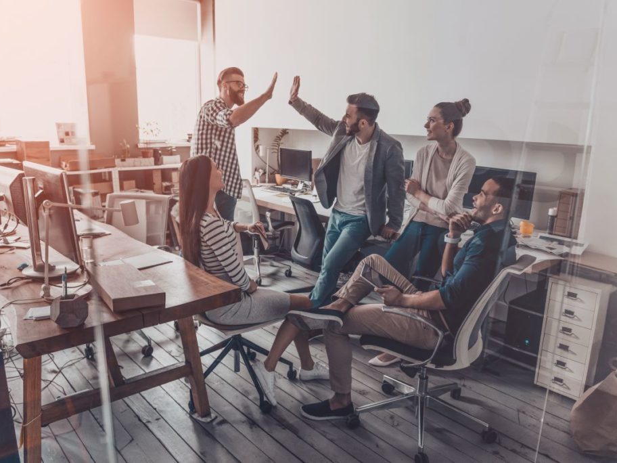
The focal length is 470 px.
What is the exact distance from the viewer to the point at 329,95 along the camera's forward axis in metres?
2.29

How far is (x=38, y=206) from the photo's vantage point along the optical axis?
1.68m

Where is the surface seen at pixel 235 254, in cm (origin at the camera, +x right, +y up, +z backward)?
(-30, -9, -197)

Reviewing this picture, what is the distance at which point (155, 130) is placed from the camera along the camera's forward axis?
2.38 metres

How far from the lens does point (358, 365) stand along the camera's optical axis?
2472 mm

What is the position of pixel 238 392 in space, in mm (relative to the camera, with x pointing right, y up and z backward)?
(-333, -768, -2248)

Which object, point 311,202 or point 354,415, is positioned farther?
point 311,202

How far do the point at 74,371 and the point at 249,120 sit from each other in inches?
63.6

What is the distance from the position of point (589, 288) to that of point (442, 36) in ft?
3.62

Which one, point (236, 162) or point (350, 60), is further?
point (236, 162)

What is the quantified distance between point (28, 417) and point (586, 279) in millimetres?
1978

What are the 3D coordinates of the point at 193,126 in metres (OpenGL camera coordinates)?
(-0.63, 0.58, -2.58)

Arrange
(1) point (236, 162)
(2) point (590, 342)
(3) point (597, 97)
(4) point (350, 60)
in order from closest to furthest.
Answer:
(3) point (597, 97)
(2) point (590, 342)
(4) point (350, 60)
(1) point (236, 162)

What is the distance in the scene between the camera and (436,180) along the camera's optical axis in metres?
1.94

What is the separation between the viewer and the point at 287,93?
2.47 meters

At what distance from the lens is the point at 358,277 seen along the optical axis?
2.17 m

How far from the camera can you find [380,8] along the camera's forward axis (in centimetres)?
206

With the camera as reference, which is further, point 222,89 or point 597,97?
point 222,89

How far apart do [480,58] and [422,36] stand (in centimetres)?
29

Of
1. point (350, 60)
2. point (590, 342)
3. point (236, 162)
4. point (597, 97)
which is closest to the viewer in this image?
point (597, 97)

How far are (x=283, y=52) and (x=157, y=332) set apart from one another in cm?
176

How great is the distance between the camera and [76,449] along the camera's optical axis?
6.03 feet

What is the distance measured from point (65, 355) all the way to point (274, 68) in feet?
6.24
